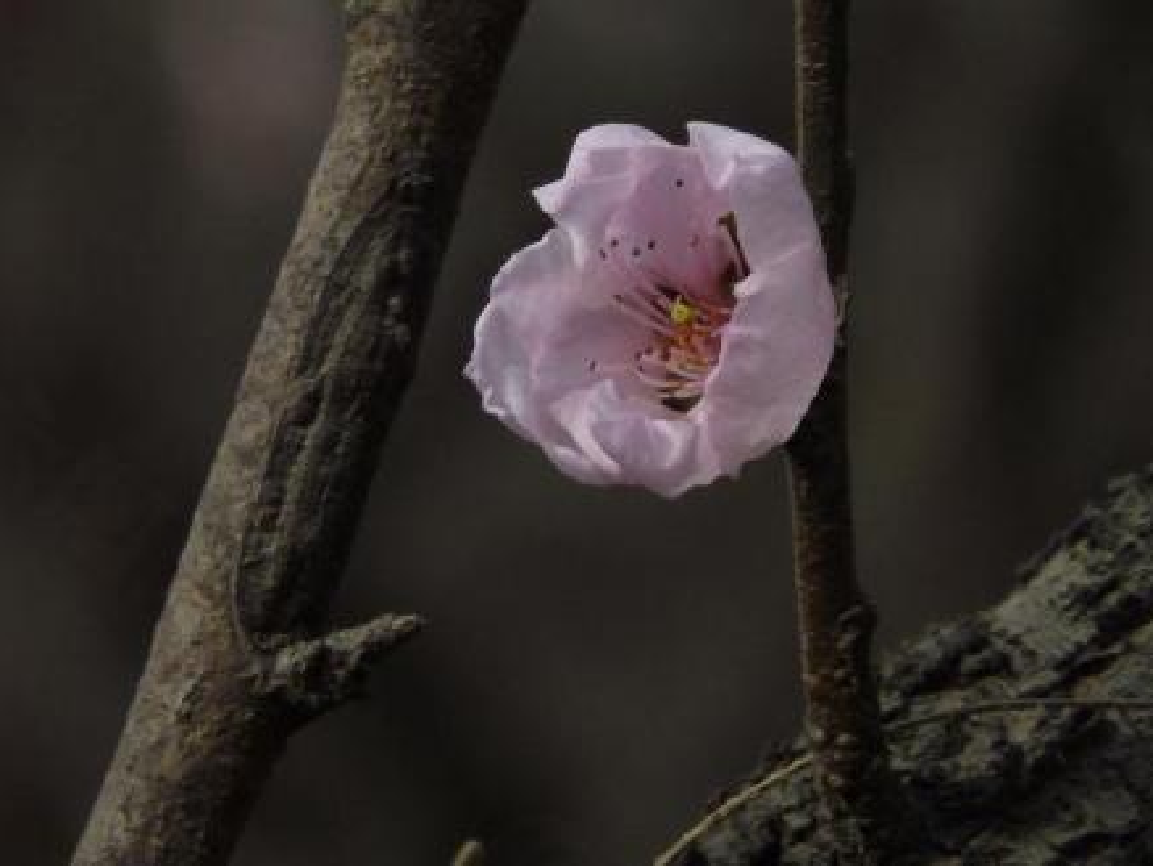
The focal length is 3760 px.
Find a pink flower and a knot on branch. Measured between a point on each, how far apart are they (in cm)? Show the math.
Pink flower: pixel (662, 311), depth ≈ 35.9 cm
Knot on branch: pixel (333, 664), depth ≈ 35.6 cm
Difference across the image ≈ 4.6 cm
Depth difference = 35.9 - 35.6 = 0.3 cm
Distance = √(difference across the image² + depth difference²) = √(4.6² + 0.3²) = 4.6 cm
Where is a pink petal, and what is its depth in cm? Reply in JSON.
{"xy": [769, 359], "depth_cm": 34.1}
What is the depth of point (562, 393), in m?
0.35
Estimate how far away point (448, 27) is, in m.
0.37
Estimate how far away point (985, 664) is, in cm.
38.5
